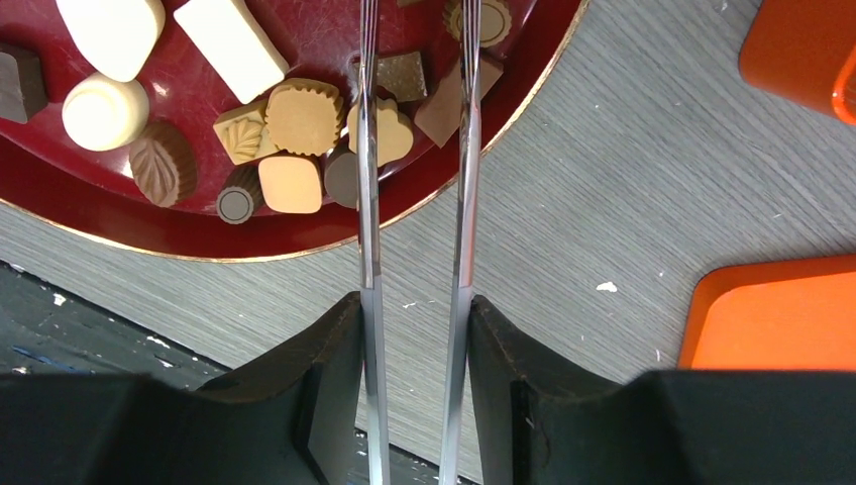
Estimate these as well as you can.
Relative to the end effector, the red plate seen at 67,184 falls on the left.
The forward distance from the fingertips along the gripper's axis to the chocolate seen at 162,157 is 6.4 cm.
Seen from the camera, the red plate lies at a depth of 19.9 cm.
With respect to the fingers, the chocolate seen at 162,157 is located on the left.
